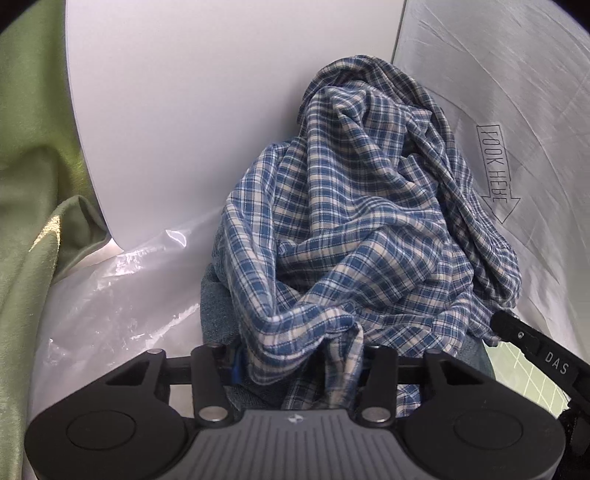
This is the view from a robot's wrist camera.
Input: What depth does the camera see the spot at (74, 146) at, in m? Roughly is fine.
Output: That's 0.19 meters.
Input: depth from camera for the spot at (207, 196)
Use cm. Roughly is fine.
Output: It's roughly 25 centimeters from the lens.
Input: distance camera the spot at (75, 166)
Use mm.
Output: Its depth is about 208 millimeters.
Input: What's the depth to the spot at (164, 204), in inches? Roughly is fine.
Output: About 9 inches.
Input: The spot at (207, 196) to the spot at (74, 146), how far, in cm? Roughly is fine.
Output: Best guess: 16 centimeters.
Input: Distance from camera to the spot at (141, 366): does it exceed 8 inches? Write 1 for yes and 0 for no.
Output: 0
